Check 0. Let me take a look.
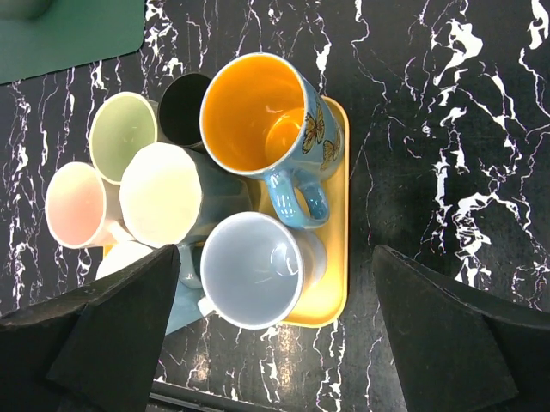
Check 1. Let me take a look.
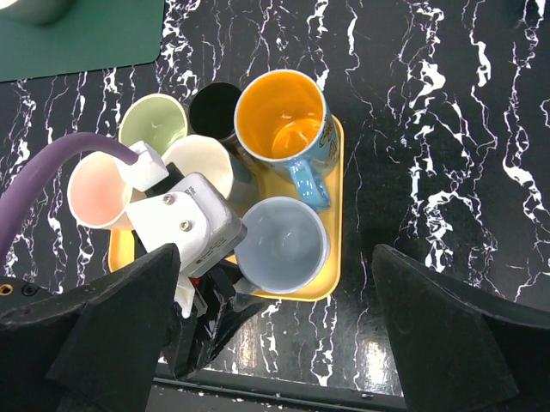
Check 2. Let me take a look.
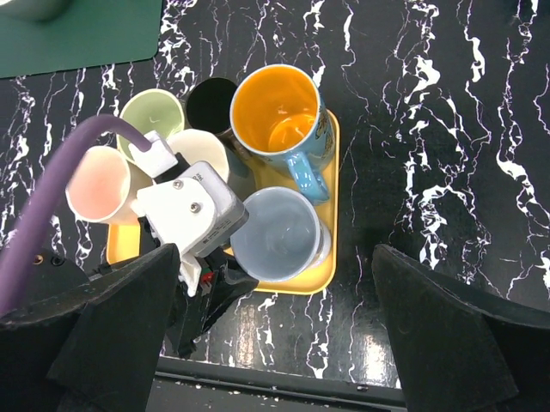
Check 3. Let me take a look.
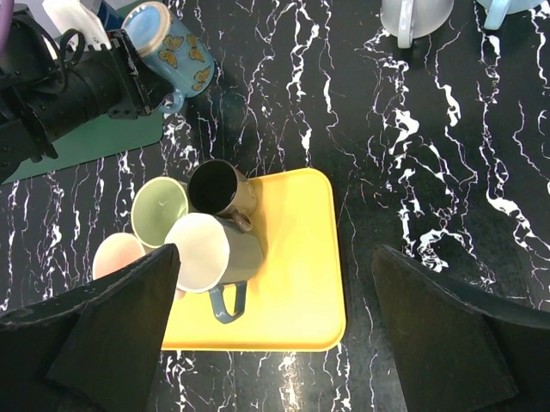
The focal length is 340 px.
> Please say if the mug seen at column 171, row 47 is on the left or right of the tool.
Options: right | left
left
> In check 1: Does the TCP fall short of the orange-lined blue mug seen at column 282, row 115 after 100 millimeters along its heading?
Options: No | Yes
Yes
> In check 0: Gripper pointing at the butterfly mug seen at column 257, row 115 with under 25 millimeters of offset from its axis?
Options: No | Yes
No
